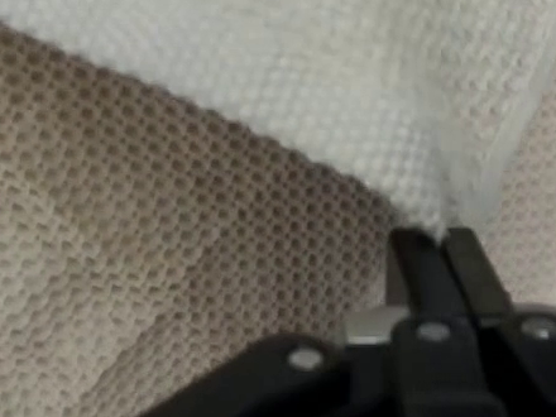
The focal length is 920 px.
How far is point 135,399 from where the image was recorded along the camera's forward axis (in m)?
0.276

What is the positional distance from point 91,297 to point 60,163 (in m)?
0.040

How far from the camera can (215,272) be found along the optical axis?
0.909 feet

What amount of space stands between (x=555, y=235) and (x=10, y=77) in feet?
0.593

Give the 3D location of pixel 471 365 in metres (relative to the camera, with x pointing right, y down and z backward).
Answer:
(0.024, 0.019, -0.115)

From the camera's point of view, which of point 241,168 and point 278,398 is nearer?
point 278,398

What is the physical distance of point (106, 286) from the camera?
0.877 ft

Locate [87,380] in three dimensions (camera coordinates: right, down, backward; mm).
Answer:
(-56, 50, -270)

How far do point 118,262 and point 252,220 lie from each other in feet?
0.136

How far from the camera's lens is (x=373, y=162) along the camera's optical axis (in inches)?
6.77

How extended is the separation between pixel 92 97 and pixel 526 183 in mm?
142

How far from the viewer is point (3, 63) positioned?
9.61 inches

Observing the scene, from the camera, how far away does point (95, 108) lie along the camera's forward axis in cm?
25.4

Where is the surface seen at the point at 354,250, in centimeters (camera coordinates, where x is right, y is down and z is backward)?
(2.4, 1.3, -28.6)

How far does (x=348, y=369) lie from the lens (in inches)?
4.73

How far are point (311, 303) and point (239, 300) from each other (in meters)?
0.023

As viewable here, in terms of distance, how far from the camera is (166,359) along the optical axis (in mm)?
277

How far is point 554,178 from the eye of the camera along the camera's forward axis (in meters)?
0.305

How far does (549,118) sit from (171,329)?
0.140 m
